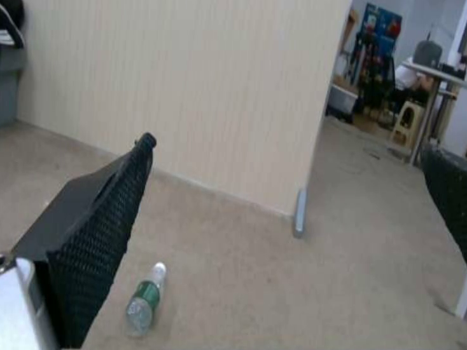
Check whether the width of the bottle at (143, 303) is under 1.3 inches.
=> No
